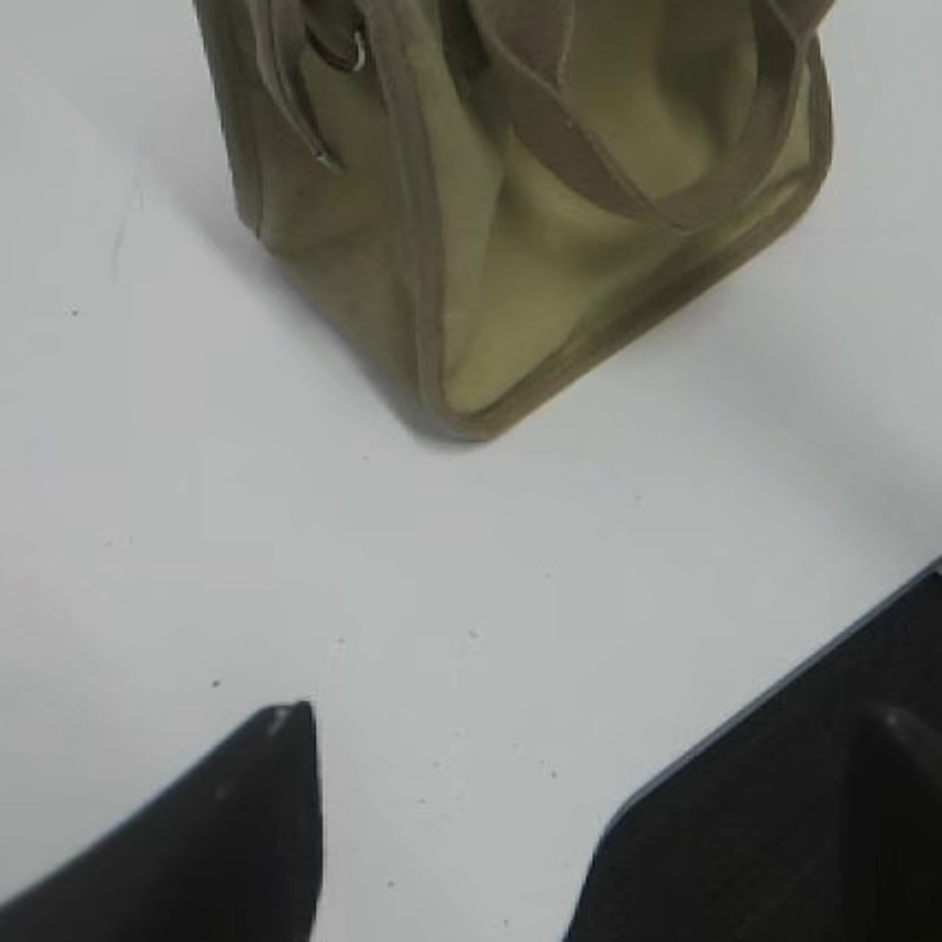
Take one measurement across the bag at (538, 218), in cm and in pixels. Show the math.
Physical size ≈ 24.0 cm
Edge pixels: (244, 218), (797, 218)
Size in the image = 797 - 244 = 553 px
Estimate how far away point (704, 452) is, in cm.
43.6
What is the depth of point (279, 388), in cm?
44.8
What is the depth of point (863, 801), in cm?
10.9
